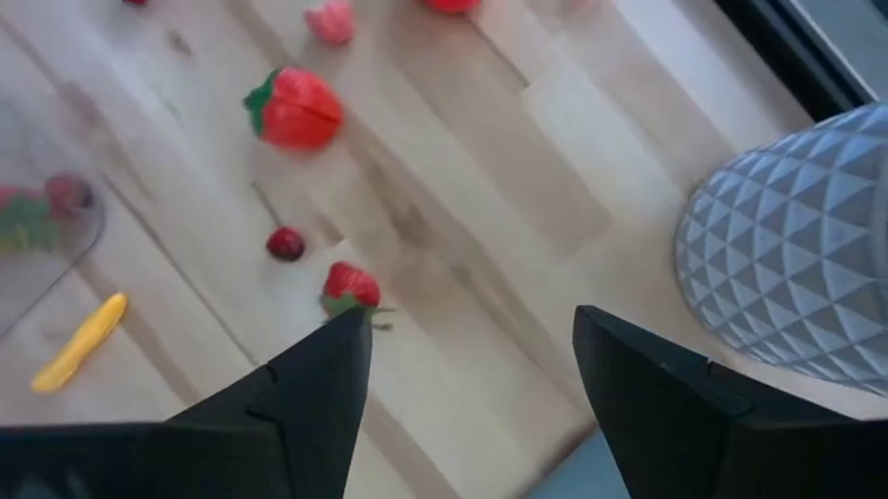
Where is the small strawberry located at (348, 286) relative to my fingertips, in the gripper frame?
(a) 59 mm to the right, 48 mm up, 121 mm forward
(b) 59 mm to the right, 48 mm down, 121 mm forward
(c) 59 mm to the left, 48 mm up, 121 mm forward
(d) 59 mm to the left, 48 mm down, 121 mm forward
d
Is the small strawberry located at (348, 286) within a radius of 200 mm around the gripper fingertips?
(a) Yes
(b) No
a
